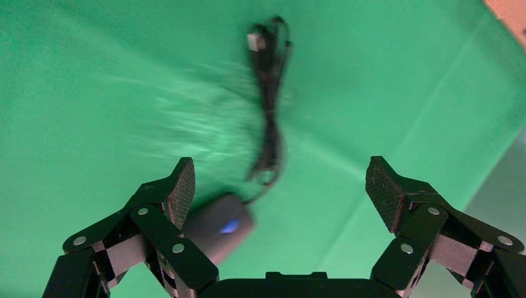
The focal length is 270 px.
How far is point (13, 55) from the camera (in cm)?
18.9
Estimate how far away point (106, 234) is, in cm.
9.0
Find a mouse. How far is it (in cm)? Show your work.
Position in the image: (218, 226)
Edge pixels: (202, 207), (238, 244)
Size in the image = √((238 − 202)² + (244 − 207)²) = 52 px
Actual size ≈ 5.2 cm
Depth = focal length × actual size / size in the image = 270 × 5.2 / 52 = 27.0 cm
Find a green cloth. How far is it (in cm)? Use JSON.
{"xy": [128, 88], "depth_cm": 21.4}
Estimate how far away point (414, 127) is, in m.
0.294
